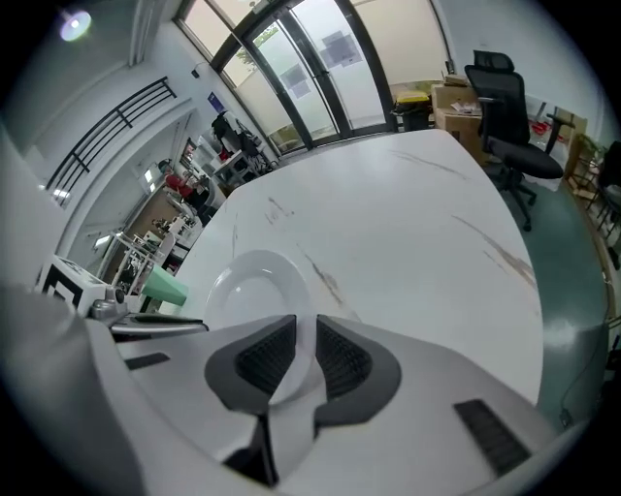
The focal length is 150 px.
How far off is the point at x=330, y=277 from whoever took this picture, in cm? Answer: 13.9 centimeters
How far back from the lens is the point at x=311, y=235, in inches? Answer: 7.4 inches
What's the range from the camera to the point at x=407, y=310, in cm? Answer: 9.3 centimeters
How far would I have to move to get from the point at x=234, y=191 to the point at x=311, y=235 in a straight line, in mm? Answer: 522 millimeters
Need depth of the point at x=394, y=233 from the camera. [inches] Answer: 5.3 inches
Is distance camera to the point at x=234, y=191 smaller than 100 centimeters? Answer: yes
